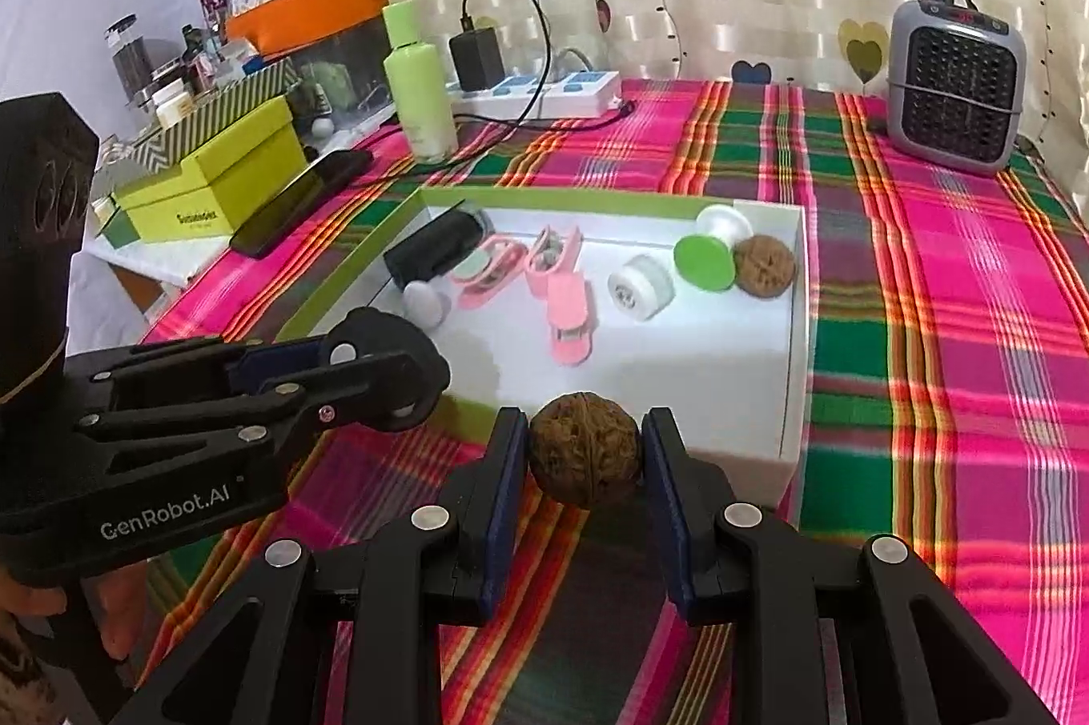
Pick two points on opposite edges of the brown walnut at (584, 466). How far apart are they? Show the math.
True span ≈ 2.9 cm
Endpoints: (584, 391), (584, 509)
Span in pixels = 509 - 391 = 118 px
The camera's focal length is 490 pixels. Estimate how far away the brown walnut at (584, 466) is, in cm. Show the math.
Distance = focal length · true span / span in pixels = 490 · 2.9 / 118 = 12.0 cm
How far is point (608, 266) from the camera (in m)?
0.273
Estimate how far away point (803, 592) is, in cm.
5.7
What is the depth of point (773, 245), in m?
0.222
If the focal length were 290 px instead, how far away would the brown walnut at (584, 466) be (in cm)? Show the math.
Distance = focal length · true span / span in pixels = 290 · 2.9 / 118 = 7.1 cm
